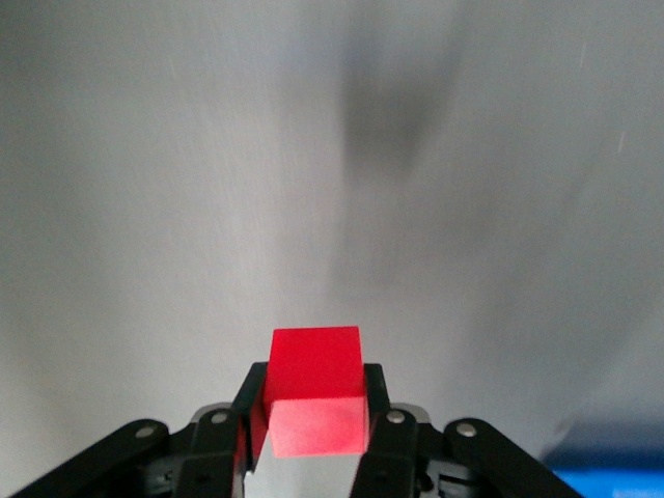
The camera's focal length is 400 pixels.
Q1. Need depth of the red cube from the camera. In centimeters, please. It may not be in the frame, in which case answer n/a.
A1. 13.3 cm

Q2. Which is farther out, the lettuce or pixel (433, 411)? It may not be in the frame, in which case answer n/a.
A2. n/a

